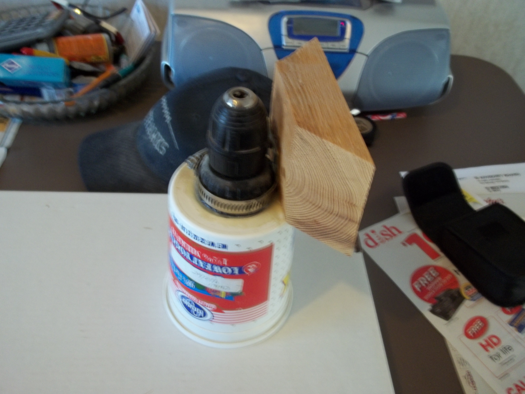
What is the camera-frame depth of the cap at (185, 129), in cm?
54.5
